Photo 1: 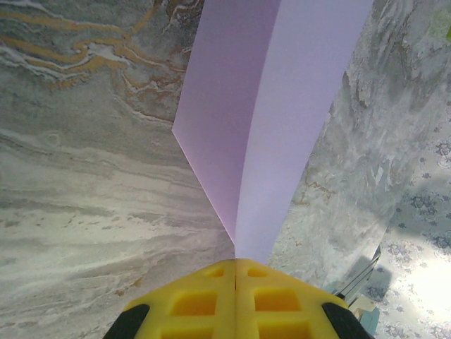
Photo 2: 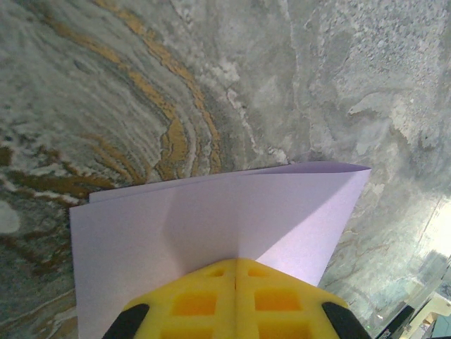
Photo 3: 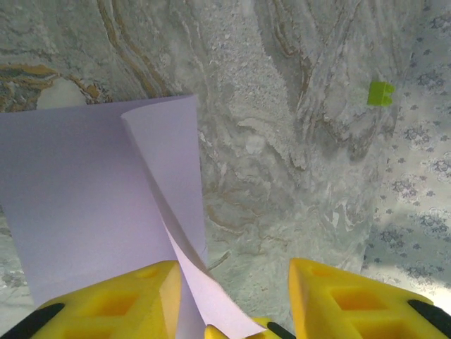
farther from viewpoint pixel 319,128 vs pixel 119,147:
Pixel 319,128
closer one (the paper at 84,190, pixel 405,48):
The paper at 84,190
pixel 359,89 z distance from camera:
356 mm
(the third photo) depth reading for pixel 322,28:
253 mm
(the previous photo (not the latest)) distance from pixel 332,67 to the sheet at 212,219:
57 mm
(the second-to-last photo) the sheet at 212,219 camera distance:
76 mm
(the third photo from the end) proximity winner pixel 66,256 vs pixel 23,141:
Pixel 23,141
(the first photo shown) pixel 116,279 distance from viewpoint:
109 mm
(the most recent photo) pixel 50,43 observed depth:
104 mm
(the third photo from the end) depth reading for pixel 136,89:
85 mm
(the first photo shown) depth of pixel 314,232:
251 mm
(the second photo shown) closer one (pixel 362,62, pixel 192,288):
Pixel 192,288
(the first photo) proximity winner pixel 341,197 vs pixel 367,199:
Pixel 341,197
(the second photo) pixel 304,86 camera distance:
79 mm
